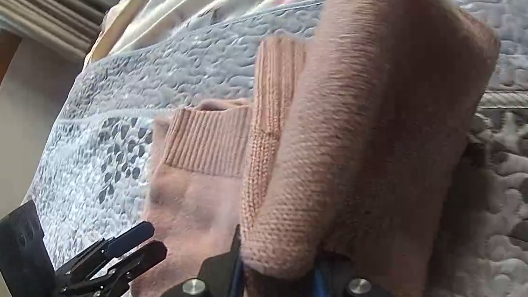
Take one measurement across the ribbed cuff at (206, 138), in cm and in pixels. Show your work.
Physical span ≈ 7.7 cm
Edge pixels: (202, 172), (210, 110)
Span in the image = sqrt((210 - 202)^2 + (172 - 110)^2) = 63 px
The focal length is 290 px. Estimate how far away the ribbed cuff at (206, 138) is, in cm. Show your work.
Depth = focal length * physical span / span in the image = 290 * 7.7 / 63 = 35.4 cm
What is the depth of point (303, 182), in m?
0.100
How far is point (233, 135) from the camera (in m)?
0.305
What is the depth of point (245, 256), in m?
0.099
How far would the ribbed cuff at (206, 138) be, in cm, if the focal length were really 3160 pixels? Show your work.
Depth = focal length * physical span / span in the image = 3160 * 7.7 / 63 = 386.2 cm
